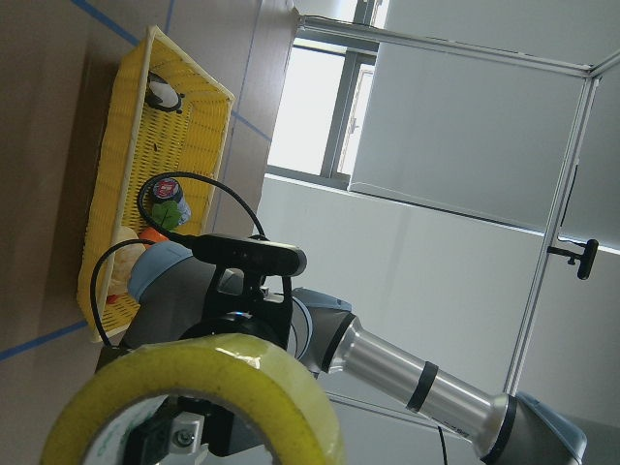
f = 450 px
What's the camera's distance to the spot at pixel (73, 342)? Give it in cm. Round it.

62 centimetres

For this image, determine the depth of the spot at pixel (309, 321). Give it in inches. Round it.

18 inches

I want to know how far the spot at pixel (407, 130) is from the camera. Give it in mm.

2375 millimetres

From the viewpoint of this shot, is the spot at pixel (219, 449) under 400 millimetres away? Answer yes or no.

yes

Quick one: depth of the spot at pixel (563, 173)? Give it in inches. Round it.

53 inches

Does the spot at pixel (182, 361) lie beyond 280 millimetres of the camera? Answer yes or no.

no

